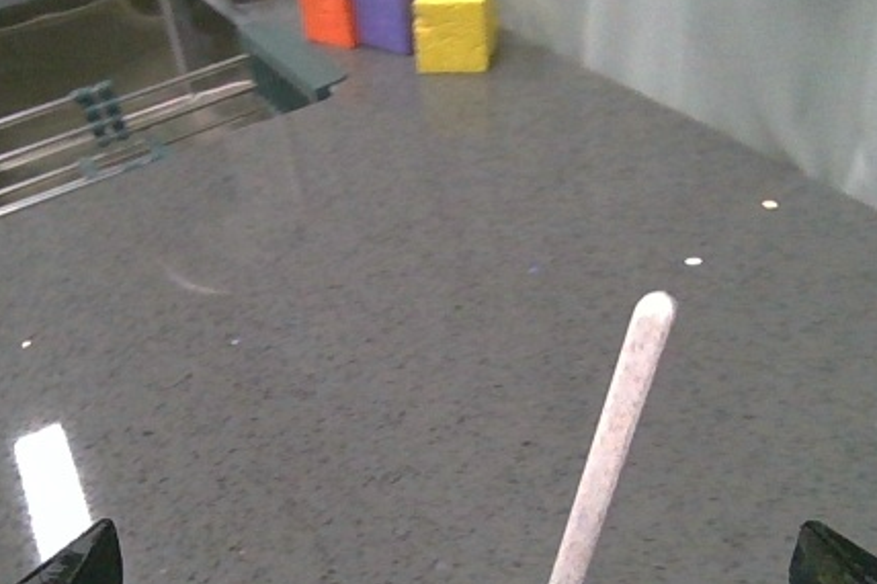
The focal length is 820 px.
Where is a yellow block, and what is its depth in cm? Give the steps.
Pixel: (457, 3)
Opposite edges: (415, 25), (497, 21)
Apparent size = sqrt((497 - 415)^2 + (25 - 21)^2) = 82 px
Actual size ≈ 6.8 cm
Distance = focal length * actual size / apparent size = 820 * 6.8 / 82 = 68.0 cm
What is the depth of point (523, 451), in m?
0.386
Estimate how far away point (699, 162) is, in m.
0.543
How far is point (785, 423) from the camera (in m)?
0.375
